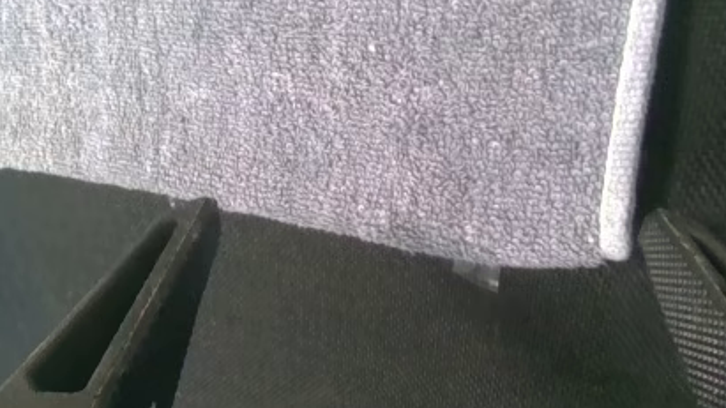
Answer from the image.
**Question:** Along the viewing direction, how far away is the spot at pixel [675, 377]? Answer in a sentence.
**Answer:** Looking through the camera, the spot at pixel [675, 377] is about 0.141 m away.

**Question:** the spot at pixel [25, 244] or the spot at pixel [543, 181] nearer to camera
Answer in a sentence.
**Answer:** In the depth comparison of the spot at pixel [25, 244] and the spot at pixel [543, 181], the closer one is the spot at pixel [543, 181].

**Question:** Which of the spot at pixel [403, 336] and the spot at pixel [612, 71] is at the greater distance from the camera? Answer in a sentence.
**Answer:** When the spot at pixel [403, 336] and the spot at pixel [612, 71] are compared by camera distance, the farther is the spot at pixel [403, 336].

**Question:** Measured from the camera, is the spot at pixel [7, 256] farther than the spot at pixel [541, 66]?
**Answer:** Yes

